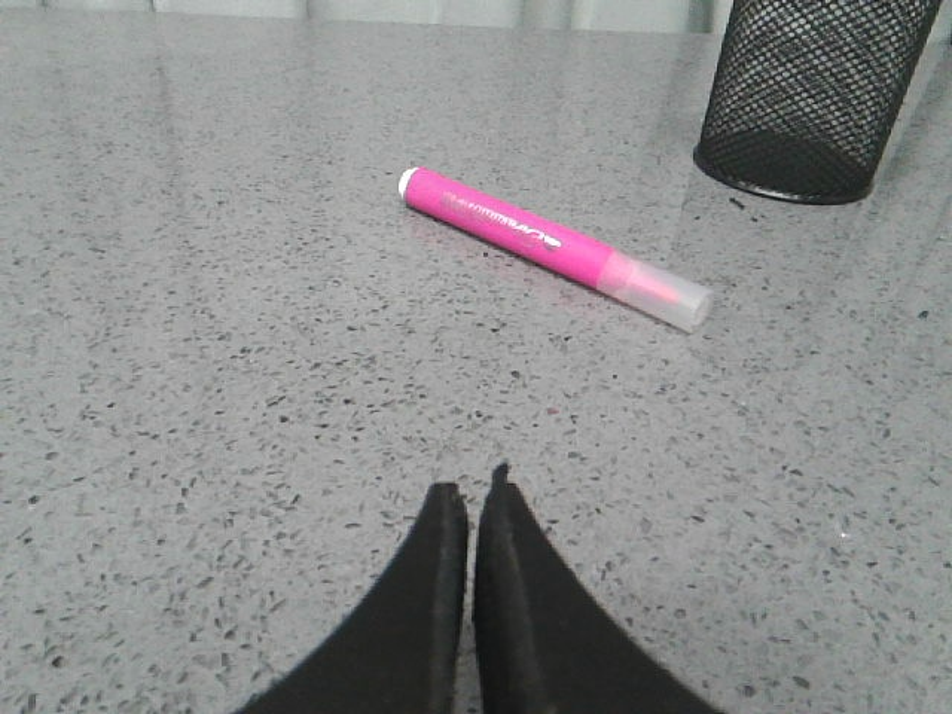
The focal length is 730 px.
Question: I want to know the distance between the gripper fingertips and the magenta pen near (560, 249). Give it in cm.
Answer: 15.7 cm

